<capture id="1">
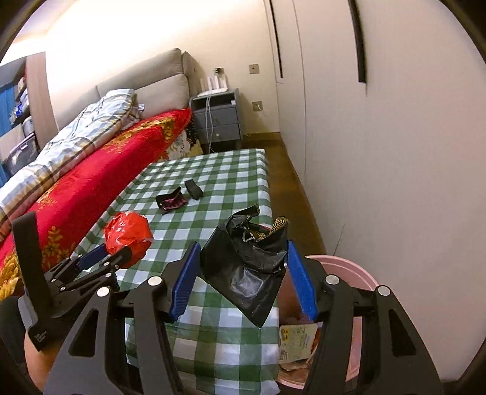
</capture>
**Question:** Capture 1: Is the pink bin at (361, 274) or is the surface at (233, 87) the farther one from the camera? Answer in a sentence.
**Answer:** I'd go with the surface at (233, 87).

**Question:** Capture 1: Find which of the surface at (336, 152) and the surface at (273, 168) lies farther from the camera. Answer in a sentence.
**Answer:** I'd go with the surface at (273, 168).

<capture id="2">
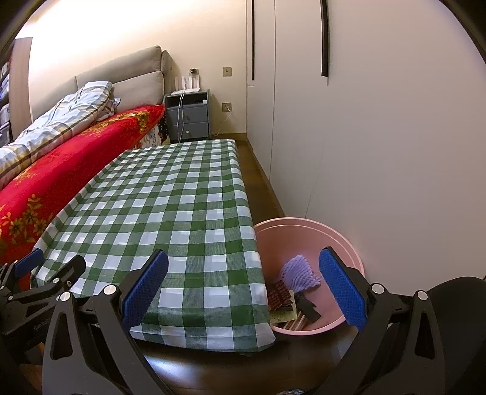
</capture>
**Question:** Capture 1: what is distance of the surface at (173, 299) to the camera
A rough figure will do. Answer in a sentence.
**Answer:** It's 7 centimeters away.

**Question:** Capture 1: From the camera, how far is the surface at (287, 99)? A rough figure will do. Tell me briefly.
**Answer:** Somewhere near 99 centimeters.

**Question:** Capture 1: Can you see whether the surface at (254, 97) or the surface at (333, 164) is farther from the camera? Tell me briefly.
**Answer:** Farther: the surface at (254, 97)

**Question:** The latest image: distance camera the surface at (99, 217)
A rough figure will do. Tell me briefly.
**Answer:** Approximately 34 centimeters.

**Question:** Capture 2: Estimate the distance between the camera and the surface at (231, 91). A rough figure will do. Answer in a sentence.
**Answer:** It's about 149 centimeters away.

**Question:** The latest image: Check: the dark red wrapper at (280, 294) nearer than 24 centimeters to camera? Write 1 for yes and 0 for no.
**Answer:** 0

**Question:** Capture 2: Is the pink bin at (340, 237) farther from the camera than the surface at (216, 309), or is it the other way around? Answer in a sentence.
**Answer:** I'd go with the pink bin at (340, 237).

